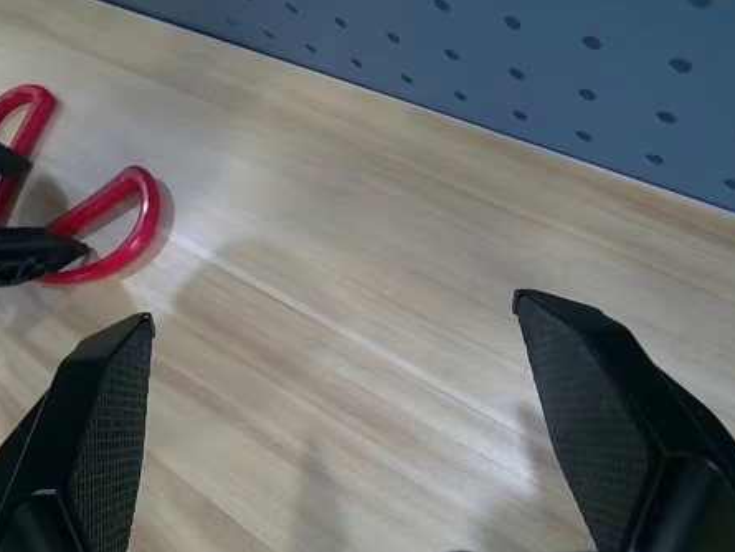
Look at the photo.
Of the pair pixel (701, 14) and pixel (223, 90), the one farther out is pixel (223, 90).
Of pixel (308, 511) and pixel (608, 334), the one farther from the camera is pixel (308, 511).
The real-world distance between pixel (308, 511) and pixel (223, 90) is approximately 7.5 inches.
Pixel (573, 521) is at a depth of 7.9 inches.
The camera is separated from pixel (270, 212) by 10.5 inches.
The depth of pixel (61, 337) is 10.7 inches.
